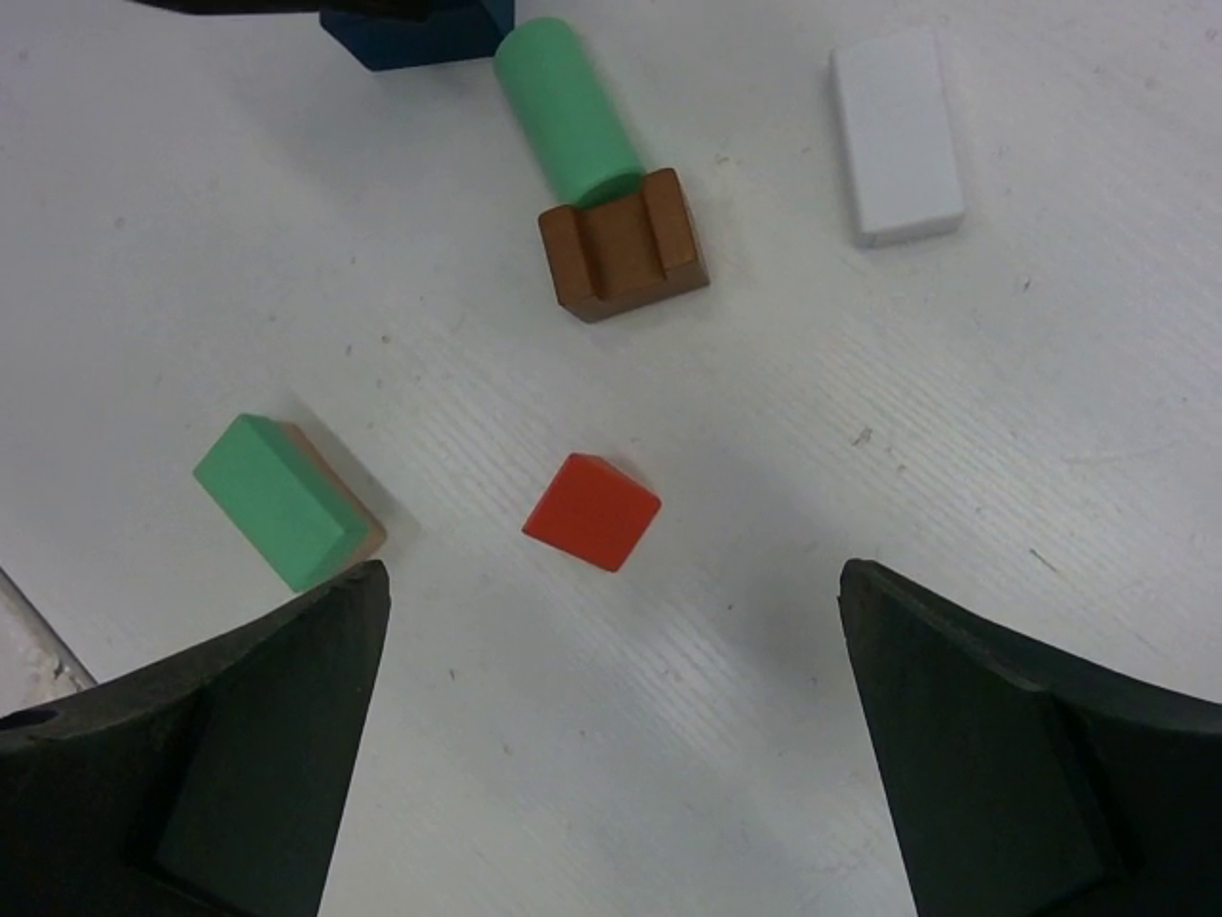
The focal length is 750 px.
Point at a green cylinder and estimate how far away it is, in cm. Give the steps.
Location: (562, 106)
Opposite edges: (525, 134), (606, 94)
Size in the image = √((606 - 525)² + (134 - 94)²) = 90 px
Physical size ≈ 2.9 cm
Depth = focal length × physical size / size in the image = 750 × 2.9 / 90 = 24.2 cm
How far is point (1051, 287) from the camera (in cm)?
22.1
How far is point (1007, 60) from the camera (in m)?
0.227
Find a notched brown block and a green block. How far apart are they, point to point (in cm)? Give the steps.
Notched brown block: pixel (621, 256), depth ≈ 23.0 cm
Green block: pixel (273, 491), depth ≈ 25.3 cm
Difference across the image ≈ 13.8 cm
Depth difference = 25.3 - 23.0 = 2.3 cm
Total distance = √(difference across the image² + depth difference²) = √(13.8² + 2.3²) = 14.0 cm
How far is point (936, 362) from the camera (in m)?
0.228
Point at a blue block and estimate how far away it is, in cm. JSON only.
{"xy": [464, 29], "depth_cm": 25.3}
